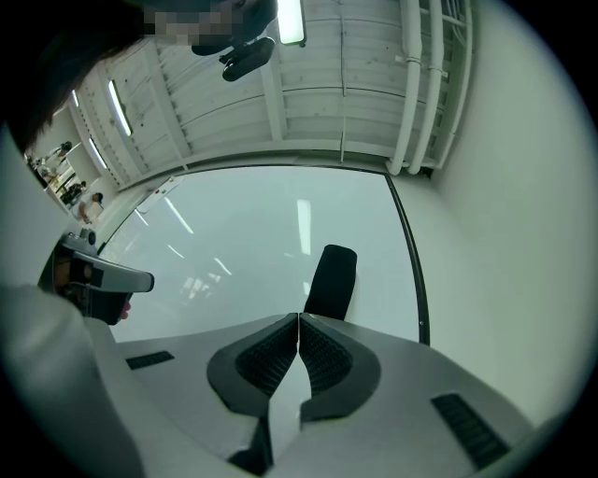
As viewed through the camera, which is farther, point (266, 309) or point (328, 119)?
point (328, 119)

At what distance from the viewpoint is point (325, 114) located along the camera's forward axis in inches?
44.77

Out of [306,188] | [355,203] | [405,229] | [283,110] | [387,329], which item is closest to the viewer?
[387,329]

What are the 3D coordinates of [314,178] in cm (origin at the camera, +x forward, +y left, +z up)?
(42.3, -4.9, 20.0)

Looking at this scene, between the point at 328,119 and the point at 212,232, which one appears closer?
the point at 212,232

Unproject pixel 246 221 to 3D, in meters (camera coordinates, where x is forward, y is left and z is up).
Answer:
(0.311, 0.121, 0.046)

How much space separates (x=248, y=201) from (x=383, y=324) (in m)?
0.398

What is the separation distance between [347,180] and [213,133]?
2.154m

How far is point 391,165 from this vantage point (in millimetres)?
1079

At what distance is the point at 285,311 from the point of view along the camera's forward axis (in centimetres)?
18.4

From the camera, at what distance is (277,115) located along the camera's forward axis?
3.594 ft

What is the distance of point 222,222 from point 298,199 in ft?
0.647

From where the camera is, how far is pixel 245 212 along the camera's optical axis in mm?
335

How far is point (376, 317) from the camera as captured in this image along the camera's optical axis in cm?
16.8

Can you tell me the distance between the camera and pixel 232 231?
11.65 inches

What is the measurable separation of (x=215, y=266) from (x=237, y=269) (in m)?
0.049

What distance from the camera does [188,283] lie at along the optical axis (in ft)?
0.711

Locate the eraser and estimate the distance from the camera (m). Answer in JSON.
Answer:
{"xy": [332, 280], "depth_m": 0.178}
